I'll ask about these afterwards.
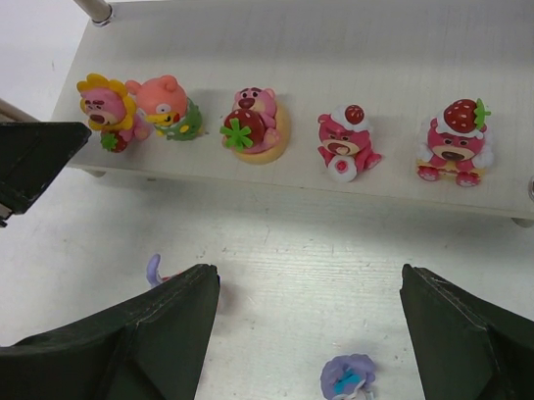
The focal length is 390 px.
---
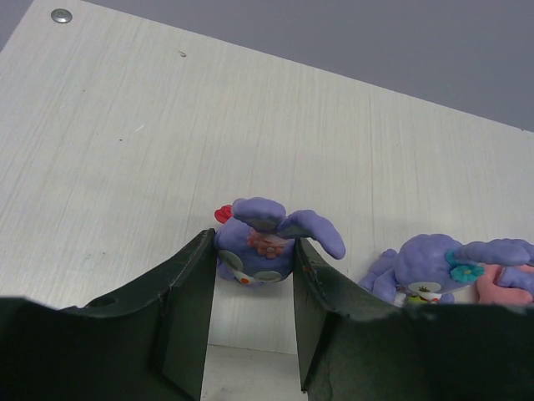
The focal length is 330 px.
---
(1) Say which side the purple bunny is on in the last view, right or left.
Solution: right
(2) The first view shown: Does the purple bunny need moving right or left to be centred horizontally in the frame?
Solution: left
